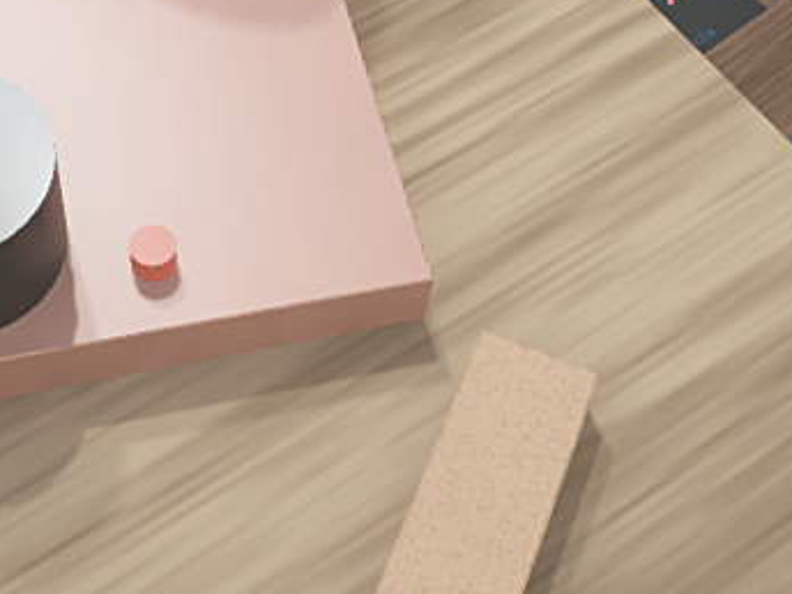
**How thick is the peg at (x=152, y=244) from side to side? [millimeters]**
11 millimetres

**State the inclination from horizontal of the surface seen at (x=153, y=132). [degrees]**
0°

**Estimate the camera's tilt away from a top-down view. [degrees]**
29°

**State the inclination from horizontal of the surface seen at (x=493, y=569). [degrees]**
0°

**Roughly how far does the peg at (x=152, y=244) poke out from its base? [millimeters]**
8 millimetres

